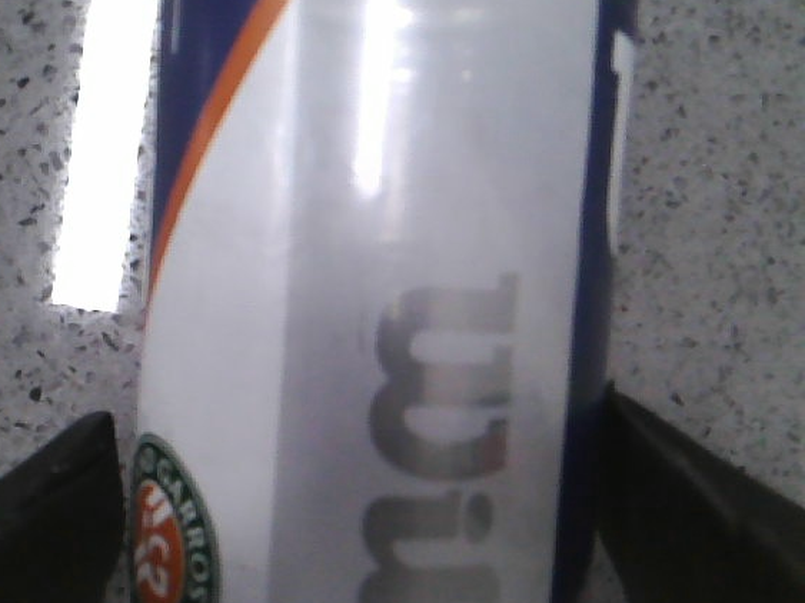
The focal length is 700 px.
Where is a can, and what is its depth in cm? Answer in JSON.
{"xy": [373, 365], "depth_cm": 7.8}
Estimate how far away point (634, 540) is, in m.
0.10
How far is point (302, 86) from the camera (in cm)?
7.6
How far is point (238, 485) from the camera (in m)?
0.08
